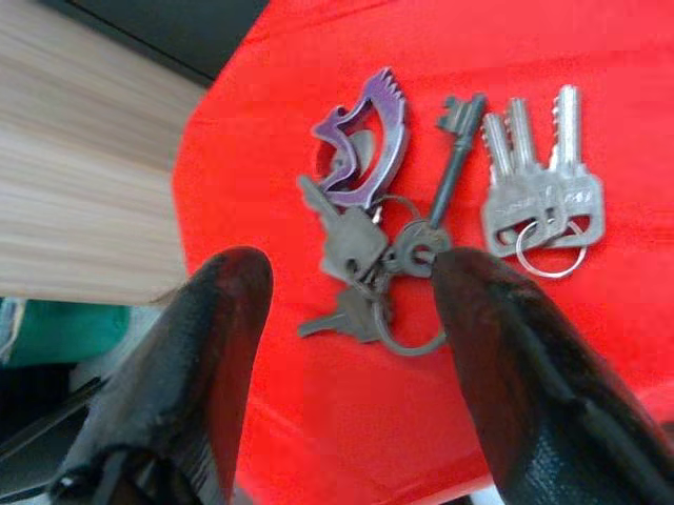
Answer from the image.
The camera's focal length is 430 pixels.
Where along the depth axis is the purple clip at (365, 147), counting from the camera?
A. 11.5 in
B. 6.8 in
B
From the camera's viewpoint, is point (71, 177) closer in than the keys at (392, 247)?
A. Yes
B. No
B
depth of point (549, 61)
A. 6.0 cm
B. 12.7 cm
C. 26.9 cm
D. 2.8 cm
B
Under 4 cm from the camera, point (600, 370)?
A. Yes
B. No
B
